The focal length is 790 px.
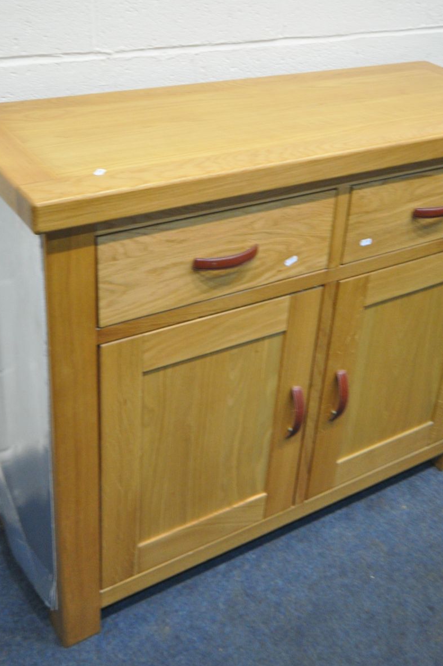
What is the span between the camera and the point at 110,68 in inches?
54.5

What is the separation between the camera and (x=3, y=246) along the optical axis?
1186 mm

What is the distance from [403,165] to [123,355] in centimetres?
56

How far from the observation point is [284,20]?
4.99 feet

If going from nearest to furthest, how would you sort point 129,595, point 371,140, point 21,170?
point 21,170
point 371,140
point 129,595

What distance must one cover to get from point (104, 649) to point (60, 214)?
0.84 m

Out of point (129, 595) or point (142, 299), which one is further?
point (129, 595)

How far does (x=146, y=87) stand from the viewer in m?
1.44

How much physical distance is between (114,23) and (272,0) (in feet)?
1.10

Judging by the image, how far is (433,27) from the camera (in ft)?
5.70

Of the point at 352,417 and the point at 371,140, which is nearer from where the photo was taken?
the point at 371,140

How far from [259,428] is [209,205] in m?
0.48

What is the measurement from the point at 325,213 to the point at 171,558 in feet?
2.25

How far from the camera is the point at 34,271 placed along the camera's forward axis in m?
1.07

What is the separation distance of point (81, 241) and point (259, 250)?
301mm

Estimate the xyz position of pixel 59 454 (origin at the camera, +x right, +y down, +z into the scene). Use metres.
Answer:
(-0.24, 0.18, 1.20)

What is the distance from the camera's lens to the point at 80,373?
1.14m

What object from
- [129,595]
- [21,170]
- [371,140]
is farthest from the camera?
[129,595]

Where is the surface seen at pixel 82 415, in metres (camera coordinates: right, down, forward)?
(-0.20, 0.12, 1.18)

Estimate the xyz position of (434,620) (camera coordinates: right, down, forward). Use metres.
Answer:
(0.40, 0.54, 1.52)

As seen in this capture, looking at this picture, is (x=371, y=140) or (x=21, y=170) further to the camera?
(x=371, y=140)

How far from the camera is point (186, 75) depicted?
1.47m

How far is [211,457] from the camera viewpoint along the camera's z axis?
1.40 metres
